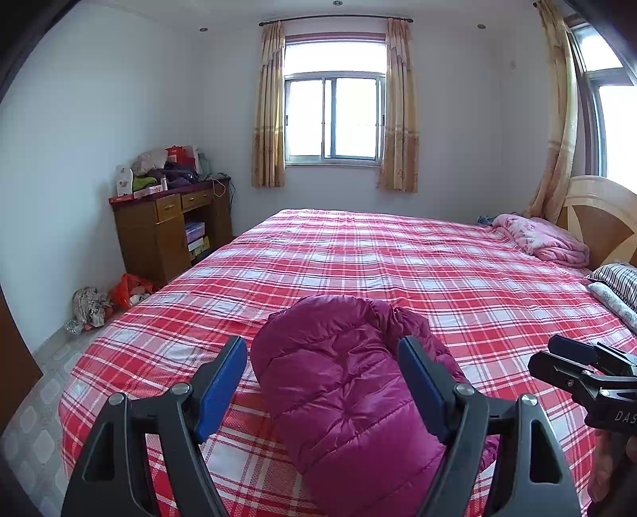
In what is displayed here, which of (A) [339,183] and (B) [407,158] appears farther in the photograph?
(A) [339,183]

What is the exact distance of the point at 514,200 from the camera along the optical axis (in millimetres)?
1689

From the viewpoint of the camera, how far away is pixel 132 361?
0.307 meters

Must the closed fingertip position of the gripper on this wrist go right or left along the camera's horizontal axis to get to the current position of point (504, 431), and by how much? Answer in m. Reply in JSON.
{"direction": "right", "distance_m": 0.066}

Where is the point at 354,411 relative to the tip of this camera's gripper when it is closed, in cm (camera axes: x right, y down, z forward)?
(3.2, 9.6, 7.6)

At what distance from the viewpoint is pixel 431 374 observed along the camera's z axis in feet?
0.270

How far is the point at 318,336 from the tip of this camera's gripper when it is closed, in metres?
0.155

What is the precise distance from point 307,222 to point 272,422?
3.385 ft

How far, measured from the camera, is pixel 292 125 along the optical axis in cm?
210.9

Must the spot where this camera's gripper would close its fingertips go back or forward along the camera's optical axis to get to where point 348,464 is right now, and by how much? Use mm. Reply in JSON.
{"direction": "forward", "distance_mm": 30}

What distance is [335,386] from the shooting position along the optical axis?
9.15 inches

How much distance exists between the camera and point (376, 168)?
2.077m

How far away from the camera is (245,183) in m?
2.300

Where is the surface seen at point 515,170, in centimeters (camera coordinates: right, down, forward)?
(184.0, -98.2, 161.9)

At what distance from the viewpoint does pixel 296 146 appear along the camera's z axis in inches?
86.54

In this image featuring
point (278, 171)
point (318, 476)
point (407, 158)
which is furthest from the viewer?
point (278, 171)

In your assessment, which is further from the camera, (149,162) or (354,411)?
(149,162)

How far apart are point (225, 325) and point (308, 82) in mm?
2470

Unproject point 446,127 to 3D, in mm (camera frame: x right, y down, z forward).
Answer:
(1165, -1357, 1761)

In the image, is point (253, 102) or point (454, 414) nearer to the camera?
point (454, 414)

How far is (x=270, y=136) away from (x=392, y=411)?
7.708ft

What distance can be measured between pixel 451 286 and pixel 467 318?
14.8 centimetres

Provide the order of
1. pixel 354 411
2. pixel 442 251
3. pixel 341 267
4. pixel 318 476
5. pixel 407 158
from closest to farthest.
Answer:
pixel 318 476 < pixel 354 411 < pixel 341 267 < pixel 442 251 < pixel 407 158

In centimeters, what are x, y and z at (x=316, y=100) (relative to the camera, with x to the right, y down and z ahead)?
(-4.3, -169.5, 196.7)

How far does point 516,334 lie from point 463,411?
0.517 m

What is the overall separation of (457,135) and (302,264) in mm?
2113

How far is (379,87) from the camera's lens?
1.790m
